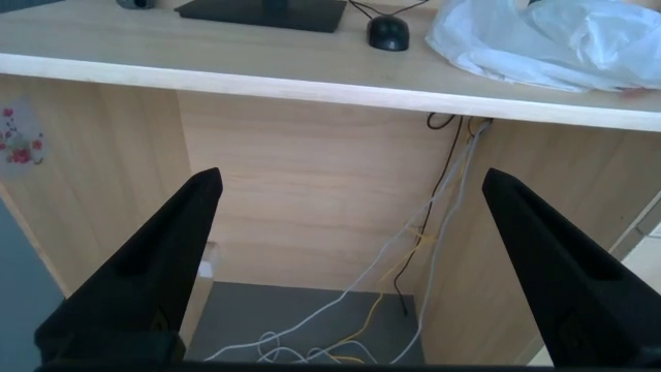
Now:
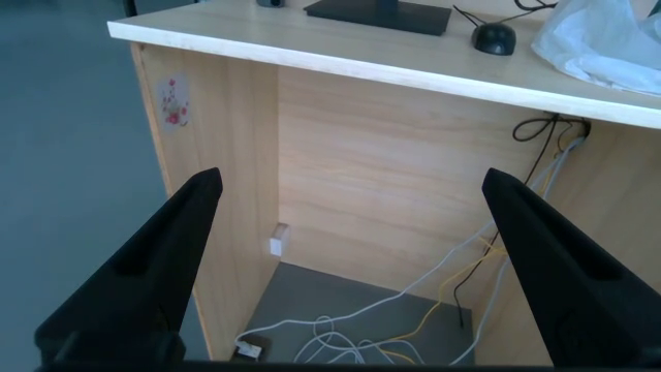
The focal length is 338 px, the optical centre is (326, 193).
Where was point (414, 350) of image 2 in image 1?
[364, 349]
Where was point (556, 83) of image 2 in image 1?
[452, 80]
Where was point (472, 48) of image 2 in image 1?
[367, 44]
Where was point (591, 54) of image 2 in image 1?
[481, 47]
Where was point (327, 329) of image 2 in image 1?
[273, 345]
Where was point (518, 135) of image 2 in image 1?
[433, 124]
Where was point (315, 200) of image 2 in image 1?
[240, 214]
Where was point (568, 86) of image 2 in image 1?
[463, 83]
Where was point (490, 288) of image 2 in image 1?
[427, 274]
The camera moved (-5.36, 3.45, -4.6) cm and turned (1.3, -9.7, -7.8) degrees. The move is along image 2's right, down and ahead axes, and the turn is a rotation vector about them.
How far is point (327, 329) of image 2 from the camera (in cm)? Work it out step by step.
Same point in image 1: (273, 345)
Lens distortion: small
Without the rotation = (273, 345) rotated by (-1.3, 9.7, 7.8) degrees = (310, 347)
Disparity in y = 347 - 329 = 18 px
Pixels from centre = 347 - 193 = 154 px
Depth = (focal length * move down - pixels from centre * move ahead) / disparity = (338 * 3.45 - 154 * (-4.6)) / 18 = (1166.1 - (-708.4)) / 18 = 1874.5 / 18 = 104.1 cm
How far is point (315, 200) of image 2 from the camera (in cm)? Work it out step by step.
Same point in image 1: (240, 214)
Lens distortion: small
Without the rotation = (240, 214) rotated by (-1.3, 9.7, 7.8) degrees = (296, 213)
Disparity in x = 296 - 315 = -19 px
Pixels from centre = 296 - 326 = -30 px
Depth = (focal length * move right - pixels from centre * move ahead) / disparity = (338 * (-5.36) - (-30) * (-4.6)) / (-19) = (-1811.68 - 138) / (-19) = -1949.68 / (-19) = 102.6 cm
